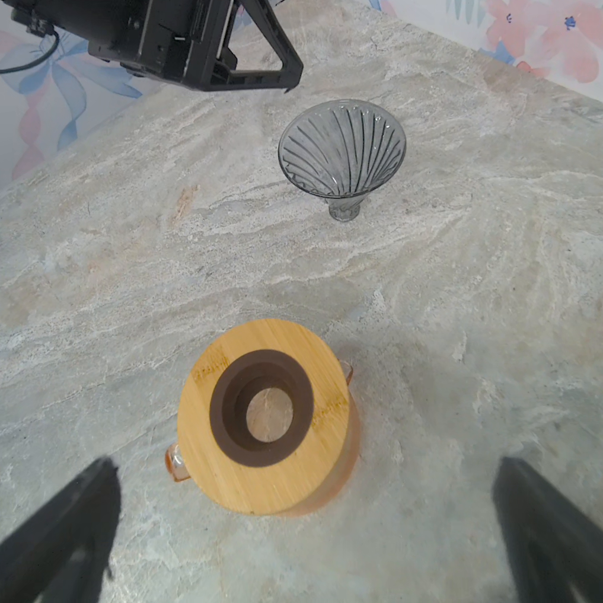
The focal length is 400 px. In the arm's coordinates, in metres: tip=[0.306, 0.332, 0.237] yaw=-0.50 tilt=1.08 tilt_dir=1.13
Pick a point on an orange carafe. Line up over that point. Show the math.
Orange carafe: at (265, 417)
Where the gripper would land: (342, 523)
Gap right in the image ≈ -0.042 m
Gap up in the image ≈ 0.050 m
Image right, in the arm's axes = (cos(yaw), sin(yaw)) = (cos(-0.50), sin(-0.50)) = (0.878, -0.479)
Image up, in the arm's axes = (-sin(yaw), cos(yaw)) = (0.479, 0.878)
Move = gap right · image right + gap up · image up = -0.042 · (0.878, -0.479) + 0.050 · (0.479, 0.878) = (-0.013, 0.064) m
Goal = tip + move = (0.306, 0.332) + (-0.013, 0.064) = (0.293, 0.396) m
Length of the move = √((-0.013)² + 0.064²) = 0.065 m
Lined up before moving (within 0.02 m)? 0.065 ≥ 0.02, so no
